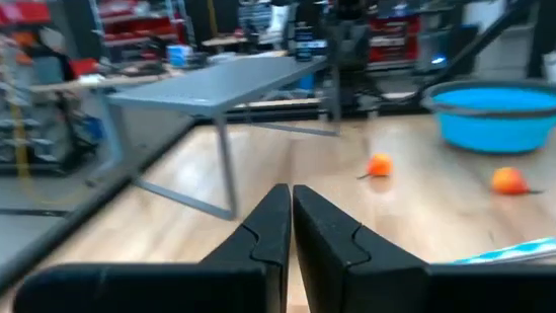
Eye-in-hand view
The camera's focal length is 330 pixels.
Q1. Sideways adjustment for the small orange pear-shaped fruit at pixel (379, 165)?
[1] 15.8 cm to the right
[2] 15.8 cm to the left
A1. 1

Q2. How much approach distance remains between the fingertips and the small orange pear-shaped fruit at pixel (379, 165)?
[1] 95.9 cm
[2] 33.9 cm
[3] 57.0 cm
[4] 20.1 cm
A2. 2

